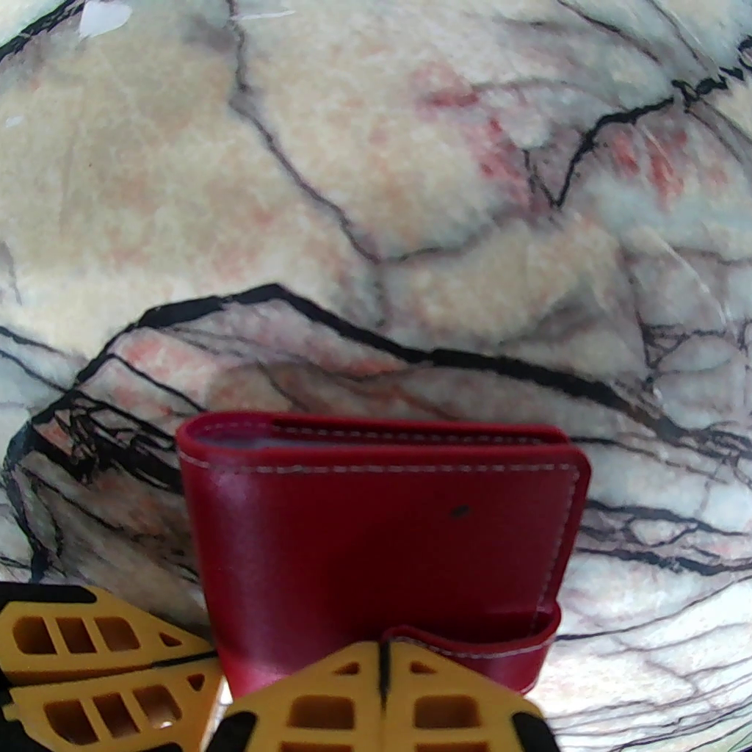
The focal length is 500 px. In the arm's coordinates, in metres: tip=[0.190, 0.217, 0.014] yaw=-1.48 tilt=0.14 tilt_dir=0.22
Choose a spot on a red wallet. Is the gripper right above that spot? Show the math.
Red wallet: at (336, 531)
Spot straight below the gripper: (399, 624)
Error right in the image ≈ -0.011 m
Error up in the image ≈ 0.024 m
Image right, in the arm's axes = (cos(yaw), sin(yaw)) = (cos(-1.48), sin(-1.48)) = (0.091, -0.996)
Image up, in the arm's axes = (-sin(yaw), cos(yaw)) = (0.996, 0.091)
Move = error right × image right + error up × image up = -0.011 × (0.091, -0.996) + 0.024 × (0.996, 0.091) = (0.023, 0.013) m
New position = tip + move = (0.190, 0.217) + (0.023, 0.013) = (0.213, 0.230) m
Length of the move = √(0.023² + 0.013²) = 0.026 m
Lined up (within 0.02 m)? 0.026 ≥ 0.02, so no
